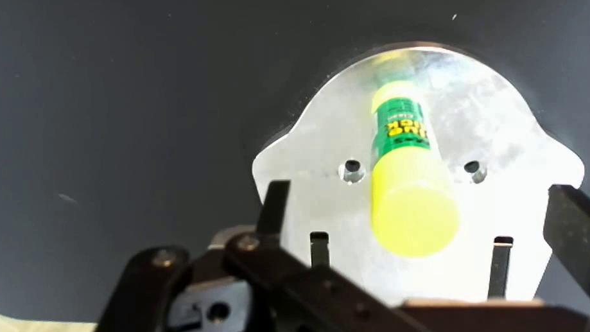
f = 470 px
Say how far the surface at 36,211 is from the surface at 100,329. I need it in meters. Approx. 0.294 m
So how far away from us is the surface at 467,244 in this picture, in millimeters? Approx. 282 mm
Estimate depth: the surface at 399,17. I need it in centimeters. Approx. 25.2 cm
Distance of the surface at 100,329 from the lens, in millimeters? Approx. 91 mm
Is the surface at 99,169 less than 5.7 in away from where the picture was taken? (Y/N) N
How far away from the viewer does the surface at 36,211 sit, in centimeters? Approx. 34.7 cm
